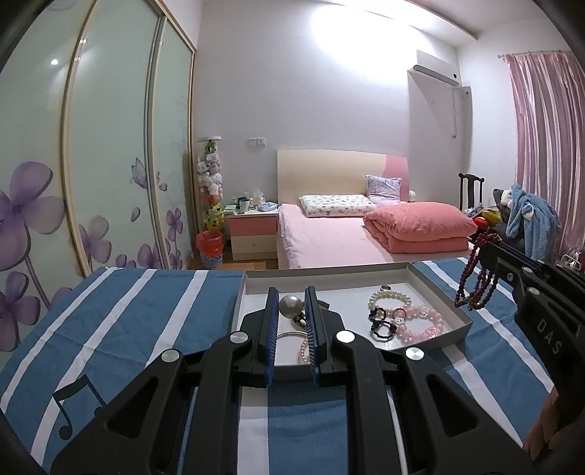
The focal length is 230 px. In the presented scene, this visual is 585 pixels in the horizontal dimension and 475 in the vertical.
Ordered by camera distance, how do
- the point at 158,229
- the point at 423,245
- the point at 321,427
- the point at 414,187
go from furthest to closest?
the point at 414,187 → the point at 158,229 → the point at 423,245 → the point at 321,427

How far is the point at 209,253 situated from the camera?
1897 millimetres

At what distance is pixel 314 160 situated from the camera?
212.4 centimetres

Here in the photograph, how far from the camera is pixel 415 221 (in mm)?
1170

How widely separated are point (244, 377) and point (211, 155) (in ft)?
6.900

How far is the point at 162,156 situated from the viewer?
1.400m

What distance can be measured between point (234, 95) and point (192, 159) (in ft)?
2.514

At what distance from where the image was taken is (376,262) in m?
1.138

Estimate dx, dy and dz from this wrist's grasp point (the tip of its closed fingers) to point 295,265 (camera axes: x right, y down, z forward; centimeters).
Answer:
(2.0, 10.6, 100.5)

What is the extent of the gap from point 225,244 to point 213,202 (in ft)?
1.390

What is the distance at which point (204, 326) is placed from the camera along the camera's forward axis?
288mm

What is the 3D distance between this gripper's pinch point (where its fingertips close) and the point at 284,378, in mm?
137

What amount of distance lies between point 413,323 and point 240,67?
8.147ft

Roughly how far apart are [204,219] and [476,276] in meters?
2.118

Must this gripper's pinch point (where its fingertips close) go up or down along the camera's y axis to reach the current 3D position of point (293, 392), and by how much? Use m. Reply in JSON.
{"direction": "down", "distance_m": 0.128}

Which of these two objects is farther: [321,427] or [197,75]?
[197,75]

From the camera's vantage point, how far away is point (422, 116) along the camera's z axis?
6.901 ft

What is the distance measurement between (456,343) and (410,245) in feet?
3.506

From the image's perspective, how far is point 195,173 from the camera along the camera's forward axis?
2.019 metres

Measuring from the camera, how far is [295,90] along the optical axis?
1923 mm

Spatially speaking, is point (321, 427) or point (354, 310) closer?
point (321, 427)

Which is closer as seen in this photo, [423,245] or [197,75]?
[423,245]

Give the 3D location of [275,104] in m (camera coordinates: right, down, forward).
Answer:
(-0.159, -1.312, 1.957)

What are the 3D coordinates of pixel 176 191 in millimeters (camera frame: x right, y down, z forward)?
(-976, -384, 1697)

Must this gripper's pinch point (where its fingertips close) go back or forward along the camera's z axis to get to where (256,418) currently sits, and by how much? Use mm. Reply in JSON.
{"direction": "forward", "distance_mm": 32}

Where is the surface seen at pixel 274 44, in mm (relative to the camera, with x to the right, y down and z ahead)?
(-180, -2014, 1713)

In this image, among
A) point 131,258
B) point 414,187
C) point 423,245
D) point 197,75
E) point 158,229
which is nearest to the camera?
point 131,258
